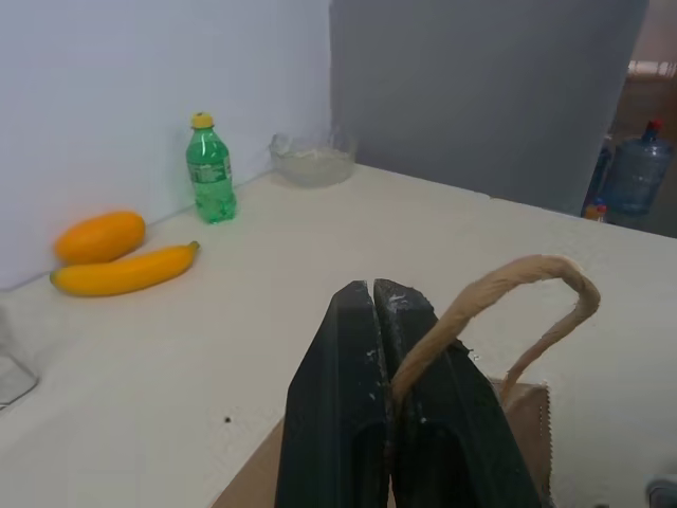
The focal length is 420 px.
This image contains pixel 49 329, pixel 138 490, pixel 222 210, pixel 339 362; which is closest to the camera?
pixel 339 362

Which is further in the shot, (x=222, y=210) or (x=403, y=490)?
(x=222, y=210)

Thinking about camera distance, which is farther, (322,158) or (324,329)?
(322,158)

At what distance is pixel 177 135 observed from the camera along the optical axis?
649 millimetres

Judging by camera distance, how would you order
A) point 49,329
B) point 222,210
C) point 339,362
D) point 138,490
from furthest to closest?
point 222,210 > point 49,329 > point 138,490 > point 339,362

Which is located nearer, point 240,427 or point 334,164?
point 240,427

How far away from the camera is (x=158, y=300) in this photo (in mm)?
499

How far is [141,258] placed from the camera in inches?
20.47

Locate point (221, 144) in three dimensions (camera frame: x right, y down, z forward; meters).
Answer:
(-0.177, -0.169, 0.624)

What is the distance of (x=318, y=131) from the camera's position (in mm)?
947

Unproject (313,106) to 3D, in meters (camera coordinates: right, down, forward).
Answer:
(-0.057, -0.328, 0.906)

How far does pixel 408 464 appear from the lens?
0.062m

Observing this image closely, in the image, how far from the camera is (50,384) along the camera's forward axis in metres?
0.392

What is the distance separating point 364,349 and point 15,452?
406 millimetres

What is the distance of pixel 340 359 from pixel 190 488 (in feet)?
1.008

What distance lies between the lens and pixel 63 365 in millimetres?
413

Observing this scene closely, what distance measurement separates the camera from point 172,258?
20.97 inches

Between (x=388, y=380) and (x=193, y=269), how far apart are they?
0.528 m

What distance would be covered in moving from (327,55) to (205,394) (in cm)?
75.8

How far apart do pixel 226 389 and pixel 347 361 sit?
1.155 feet

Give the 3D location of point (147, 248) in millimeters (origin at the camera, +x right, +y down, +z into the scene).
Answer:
(-278, -14, 603)

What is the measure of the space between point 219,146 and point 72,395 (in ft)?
1.251

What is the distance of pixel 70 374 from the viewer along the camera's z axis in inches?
15.90
